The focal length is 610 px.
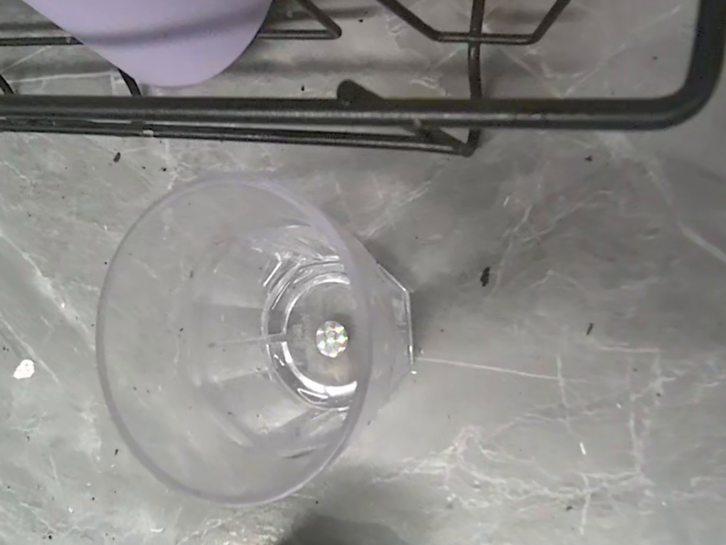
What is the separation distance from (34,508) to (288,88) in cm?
22.5

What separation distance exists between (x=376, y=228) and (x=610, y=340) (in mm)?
94

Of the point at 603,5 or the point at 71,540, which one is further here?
the point at 71,540

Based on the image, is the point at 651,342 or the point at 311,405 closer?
the point at 651,342

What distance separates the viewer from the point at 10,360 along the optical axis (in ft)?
0.981

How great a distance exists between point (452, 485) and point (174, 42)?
0.591ft

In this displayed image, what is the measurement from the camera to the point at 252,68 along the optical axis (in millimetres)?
268

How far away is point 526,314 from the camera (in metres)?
0.226

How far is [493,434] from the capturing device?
22.6 centimetres

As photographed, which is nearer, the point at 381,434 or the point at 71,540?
the point at 381,434

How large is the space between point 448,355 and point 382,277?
0.038 metres

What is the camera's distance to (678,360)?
0.210 meters

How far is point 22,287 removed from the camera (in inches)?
11.80

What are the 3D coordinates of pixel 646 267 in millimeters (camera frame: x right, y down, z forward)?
(97, -1, 215)

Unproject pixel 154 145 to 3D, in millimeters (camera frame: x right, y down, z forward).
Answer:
(-95, -53, 283)

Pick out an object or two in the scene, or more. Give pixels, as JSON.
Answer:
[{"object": "clear glass", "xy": [242, 340]}]

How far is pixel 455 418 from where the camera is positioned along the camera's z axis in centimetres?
23.1

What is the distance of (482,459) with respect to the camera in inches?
8.92
